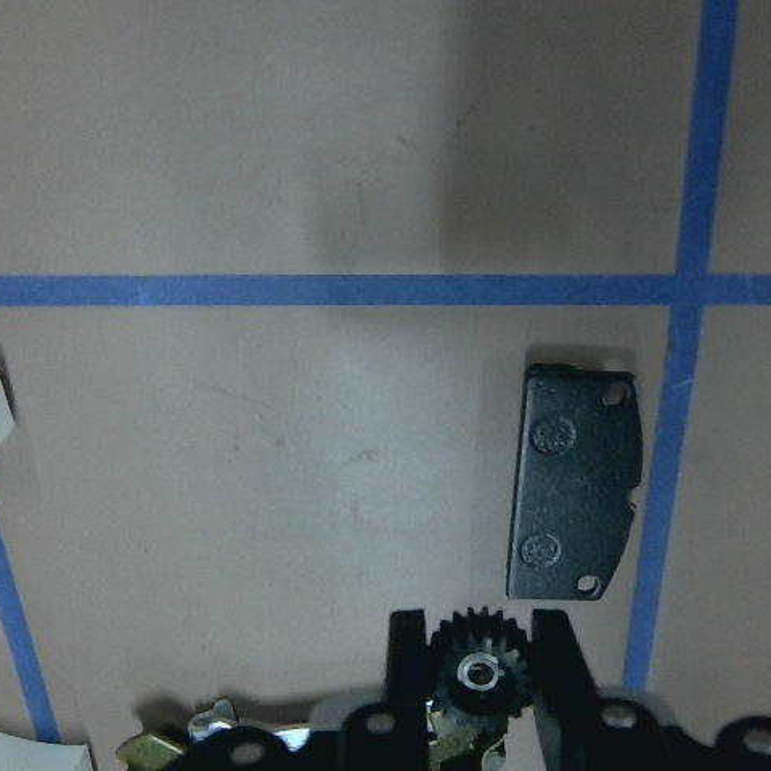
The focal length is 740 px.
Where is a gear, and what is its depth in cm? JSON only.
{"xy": [477, 649], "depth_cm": 13.8}
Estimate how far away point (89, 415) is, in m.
0.250
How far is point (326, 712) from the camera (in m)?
0.116
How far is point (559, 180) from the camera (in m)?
0.219
